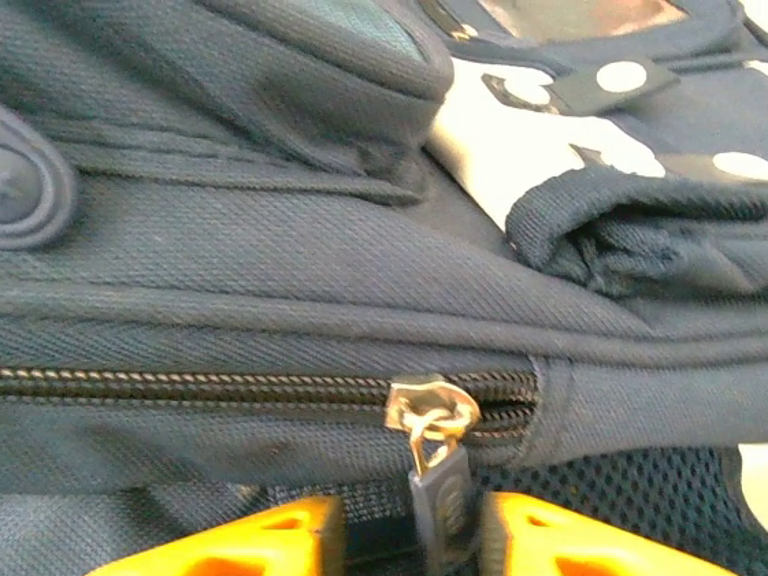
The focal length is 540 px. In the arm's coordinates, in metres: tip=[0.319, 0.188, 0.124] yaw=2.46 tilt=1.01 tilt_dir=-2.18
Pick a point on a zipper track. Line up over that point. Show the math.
Zipper track: at (505, 396)
Where the gripper would land: (414, 519)
Gap right in the image ≈ 0.017 m
Gap up in the image ≈ 0.019 m
Image right, in the arm's axes = (cos(yaw), sin(yaw)) = (cos(2.46), sin(2.46)) = (-0.777, 0.630)
Image up, in the arm's axes = (-sin(yaw), cos(yaw)) = (-0.630, -0.777)
Move = gap right · image right + gap up · image up = 0.017 · (-0.777, 0.630) + 0.019 · (-0.630, -0.777) = (-0.025, -0.004) m
Target = tip + move = (0.319, 0.188) + (-0.025, -0.004) = (0.294, 0.184) m
Length of the move = √((-0.025)² + (-0.004)²) = 0.025 m
Lined up to begin with (within 0.02 m)? 0.025 ≥ 0.02, so no
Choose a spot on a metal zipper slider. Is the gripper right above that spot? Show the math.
Metal zipper slider: at (430, 409)
Where the gripper would land: (414, 519)
Gap right in the image ≈ 0.004 m
Gap up in the image ≈ 0.015 m
Image right, in the arm's axes = (cos(yaw), sin(yaw)) = (cos(2.46), sin(2.46)) = (-0.777, 0.630)
Image up, in the arm's axes = (-sin(yaw), cos(yaw)) = (-0.630, -0.777)
Move = gap right · image right + gap up · image up = 0.004 · (-0.777, 0.630) + 0.015 · (-0.630, -0.777) = (-0.013, -0.009) m
Target = tip + move = (0.319, 0.188) + (-0.013, -0.009) = (0.306, 0.179) m
Length of the move = √((-0.013)² + (-0.009)²) = 0.016 m
Lined up (within 0.02 m)? 0.016 < 0.02, so yes
